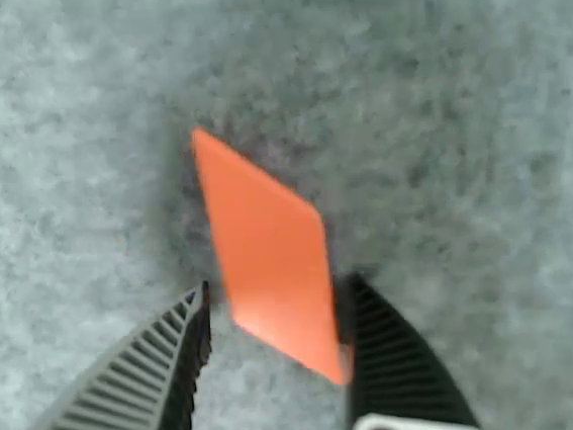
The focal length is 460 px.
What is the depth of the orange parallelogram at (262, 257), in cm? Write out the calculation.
Real size: about 2.8 cm
Edge pixels: (221, 267), (325, 244)
Apparent size = sqrt((325 - 221)^2 + (267 - 244)^2) = 107 px
Distance from the camera = focal length * real size / apparent size = 460 * 2.8 / 107 = 12.0 cm
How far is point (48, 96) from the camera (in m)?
0.108
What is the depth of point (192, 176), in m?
0.113
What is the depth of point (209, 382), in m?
0.132
